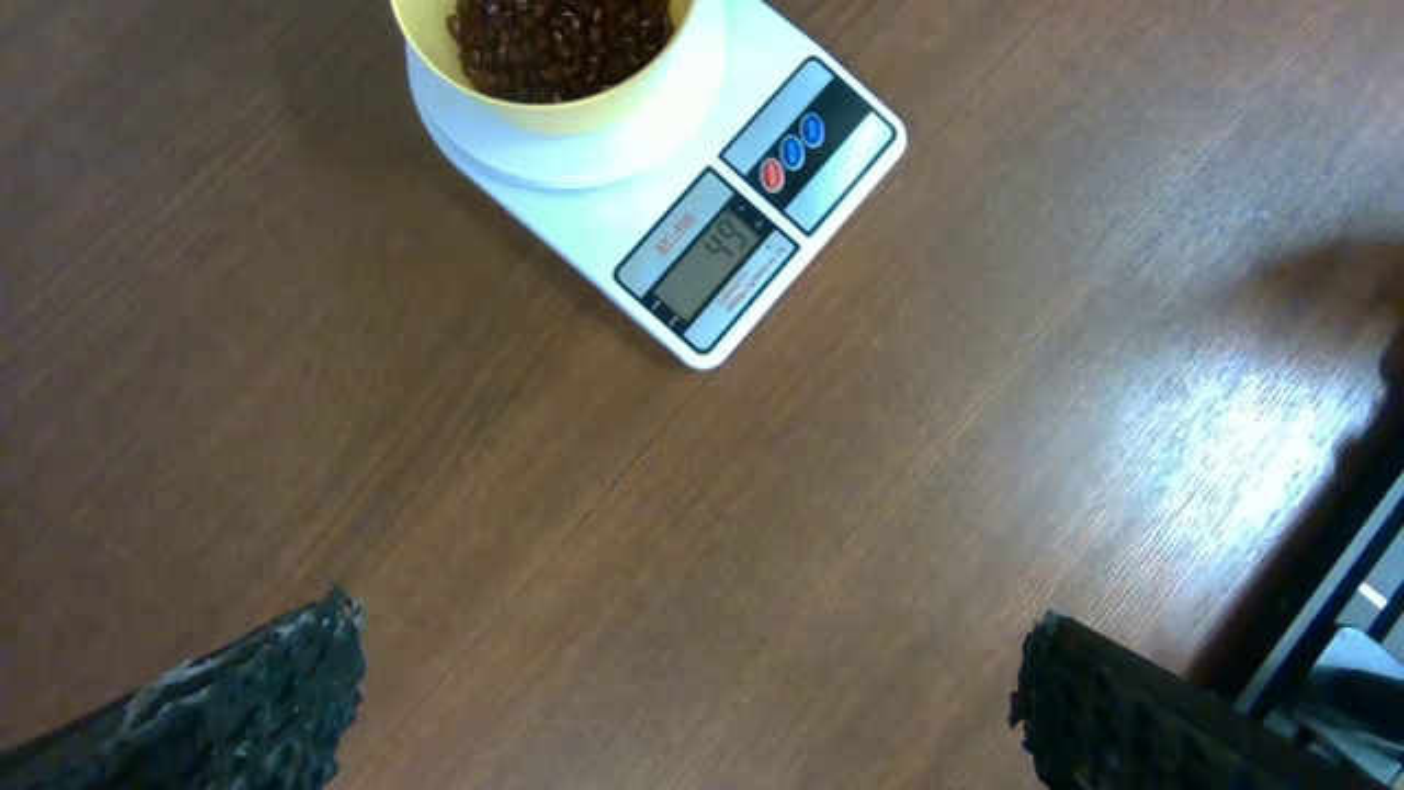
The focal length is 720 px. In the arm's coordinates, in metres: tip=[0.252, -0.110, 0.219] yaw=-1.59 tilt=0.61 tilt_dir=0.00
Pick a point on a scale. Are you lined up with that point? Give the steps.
Scale: at (757, 209)
Going straight down, the gripper lands at: (708, 548)
Error right in the image ≈ 0.022 m
Error up in the image ≈ 0.151 m
Image right, in the arm's axes = (cos(yaw), sin(yaw)) = (cos(-1.59), sin(-1.59)) = (-0.019, -1.000)
Image up, in the arm's axes = (-sin(yaw), cos(yaw)) = (1.000, -0.019)
Move = error right × image right + error up × image up = 0.022 × (-0.019, -1.000) + 0.151 × (1.000, -0.019) = (0.151, -0.025) m
New position = tip + move = (0.252, -0.110) + (0.151, -0.025) = (0.403, -0.135) m
Distance to move = √(0.151² + (-0.025)²) = 0.153 m
Lined up (within 0.02 m)? 0.153 ≥ 0.02, so no
